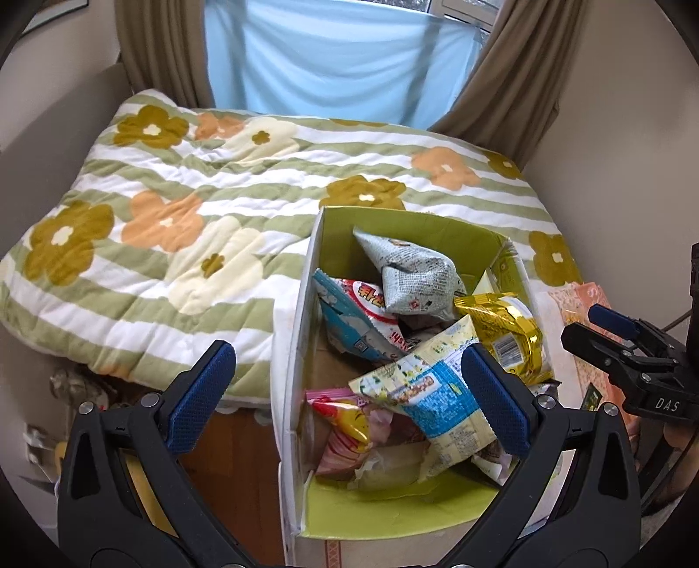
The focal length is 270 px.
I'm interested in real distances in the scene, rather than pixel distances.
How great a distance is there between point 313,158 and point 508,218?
73.6cm

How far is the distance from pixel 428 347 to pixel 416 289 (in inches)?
2.14

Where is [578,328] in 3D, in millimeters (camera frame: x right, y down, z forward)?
(227, 58, 191)

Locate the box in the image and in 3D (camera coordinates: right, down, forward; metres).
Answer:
(306,280), at (-0.039, 0.009, 0.237)

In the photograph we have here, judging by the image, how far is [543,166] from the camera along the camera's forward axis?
3.611ft

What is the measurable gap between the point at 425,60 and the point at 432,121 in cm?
36.8

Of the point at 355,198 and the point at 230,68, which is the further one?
the point at 230,68

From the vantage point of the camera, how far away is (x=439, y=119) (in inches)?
49.23

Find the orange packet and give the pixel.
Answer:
(581, 316)

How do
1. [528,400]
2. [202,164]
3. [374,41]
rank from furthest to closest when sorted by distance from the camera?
[374,41] > [202,164] > [528,400]

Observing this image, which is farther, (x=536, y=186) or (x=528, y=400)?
(x=536, y=186)

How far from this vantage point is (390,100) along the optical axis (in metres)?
1.19

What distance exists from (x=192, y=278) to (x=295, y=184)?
418 millimetres

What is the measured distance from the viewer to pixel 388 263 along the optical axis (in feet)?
0.86

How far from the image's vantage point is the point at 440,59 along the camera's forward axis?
98.9cm

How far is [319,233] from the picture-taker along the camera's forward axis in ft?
0.92

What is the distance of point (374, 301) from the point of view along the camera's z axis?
25.1 centimetres

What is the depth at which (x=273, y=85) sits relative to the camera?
1.07 meters

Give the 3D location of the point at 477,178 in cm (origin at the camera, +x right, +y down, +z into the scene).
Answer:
(52.5, -37.8, 97.7)
